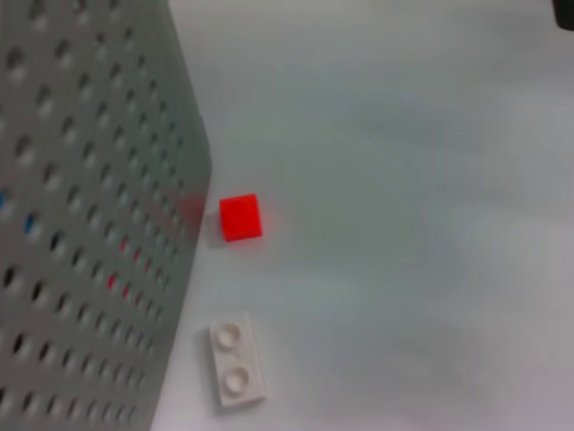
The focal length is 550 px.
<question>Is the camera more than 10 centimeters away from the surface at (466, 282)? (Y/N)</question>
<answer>Y.</answer>
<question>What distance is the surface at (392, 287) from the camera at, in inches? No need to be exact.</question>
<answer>About 9 inches.</answer>
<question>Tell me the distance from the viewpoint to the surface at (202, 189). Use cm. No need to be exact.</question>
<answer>About 22 centimeters.</answer>
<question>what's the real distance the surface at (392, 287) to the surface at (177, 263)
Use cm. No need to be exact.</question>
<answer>My estimate is 9 centimeters.</answer>
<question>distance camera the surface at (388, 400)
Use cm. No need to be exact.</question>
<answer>Approximately 20 centimeters.</answer>
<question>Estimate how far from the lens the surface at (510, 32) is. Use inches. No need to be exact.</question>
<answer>Maybe 10 inches.</answer>
